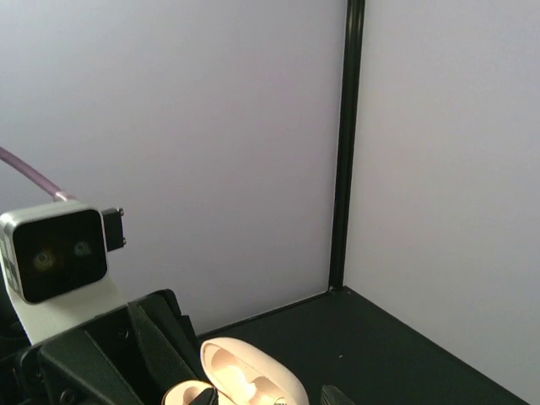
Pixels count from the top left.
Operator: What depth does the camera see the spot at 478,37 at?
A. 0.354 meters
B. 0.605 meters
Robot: B
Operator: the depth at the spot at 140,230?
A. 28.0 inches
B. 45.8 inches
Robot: A
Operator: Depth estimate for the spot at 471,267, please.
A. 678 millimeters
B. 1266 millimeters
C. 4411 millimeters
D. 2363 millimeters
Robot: A
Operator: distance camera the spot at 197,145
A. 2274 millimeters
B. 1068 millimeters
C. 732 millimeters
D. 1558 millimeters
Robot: C
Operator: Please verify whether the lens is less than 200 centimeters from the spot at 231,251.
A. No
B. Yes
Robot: B
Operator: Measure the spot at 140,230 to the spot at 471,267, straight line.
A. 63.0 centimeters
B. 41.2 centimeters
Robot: A
